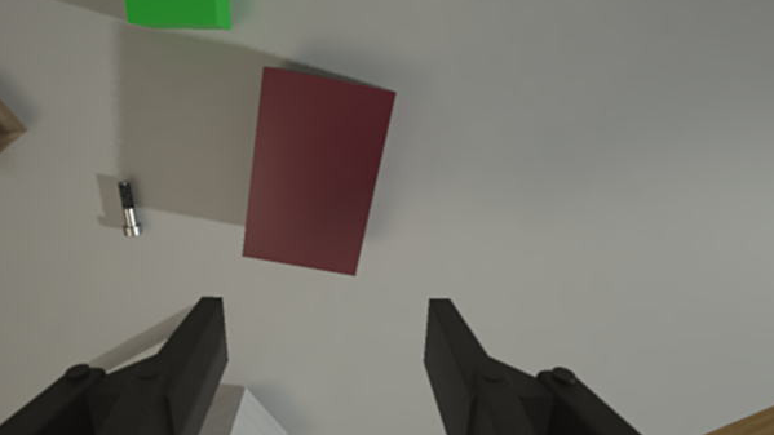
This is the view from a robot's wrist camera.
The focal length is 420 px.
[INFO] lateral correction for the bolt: left
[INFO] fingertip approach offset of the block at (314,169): 59 millimetres
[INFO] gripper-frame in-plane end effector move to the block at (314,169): 6 millimetres to the left, 40 millimetres up
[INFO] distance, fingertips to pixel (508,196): 131 millimetres
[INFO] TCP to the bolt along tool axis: 90 millimetres
